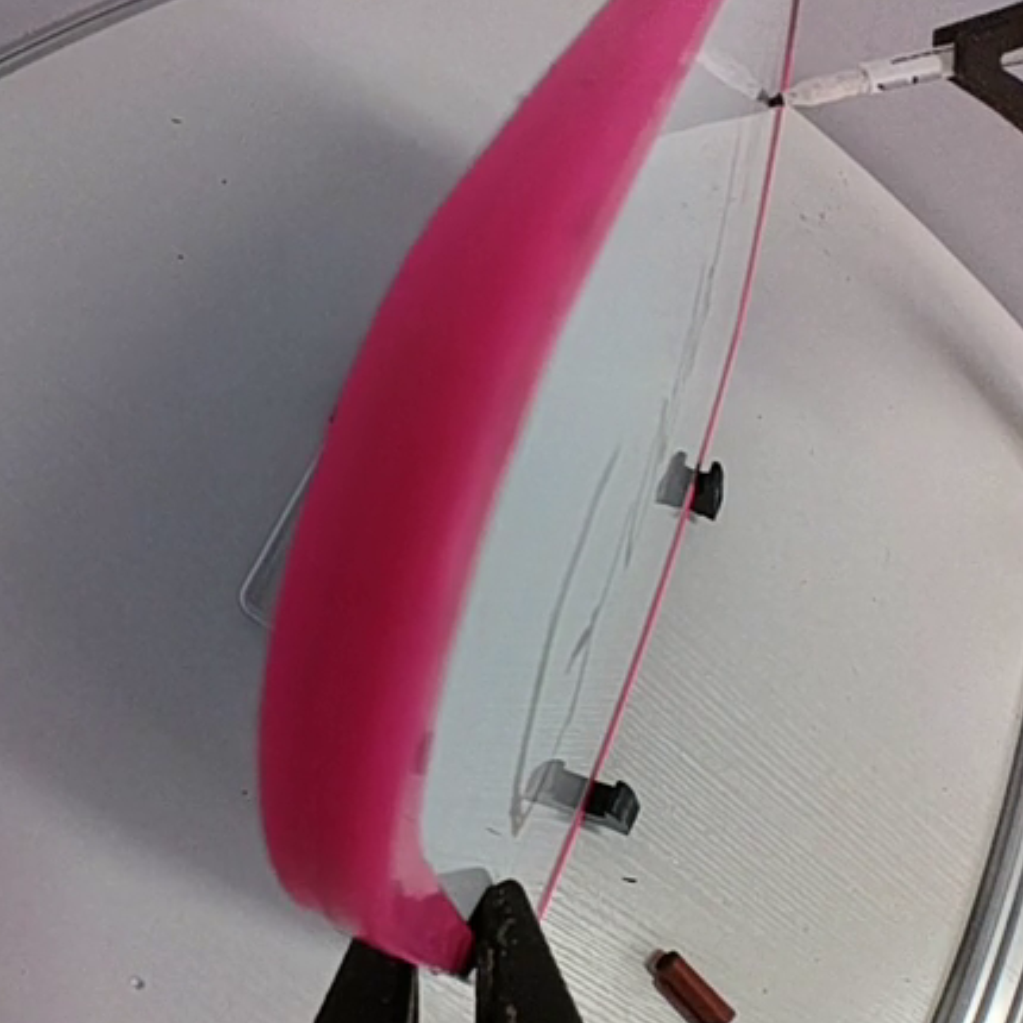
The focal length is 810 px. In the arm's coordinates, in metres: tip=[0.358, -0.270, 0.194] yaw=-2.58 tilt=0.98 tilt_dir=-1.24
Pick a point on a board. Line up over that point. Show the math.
Board: pixel (405, 488)
Where the gripper would land: (285, 897)
Offset right in the image ≈ -0.021 m (as if seen from straight overhead; perspective puts the point's pixel right of the landing spot)
Offset up in the image ≈ 0.029 m
Image right, in the arm's axes = (cos(yaw), sin(yaw)) = (cos(-2.58), sin(-2.58)) = (-0.846, -0.533)
Image up, in the arm's axes = (-sin(yaw), cos(yaw)) = (0.533, -0.846)
Move = offset right * image right + offset up * image up = -0.021 * (-0.846, -0.533) + 0.029 * (0.533, -0.846) = (0.033, -0.013) m
Goal = tip + move = (0.358, -0.270) + (0.033, -0.013) = (0.391, -0.283) m
Distance to move = sqrt(0.033^2 + (-0.013)^2) = 0.035 m
Lined up to begin with (within 0.02 m)? 0.035 >= 0.02, so no
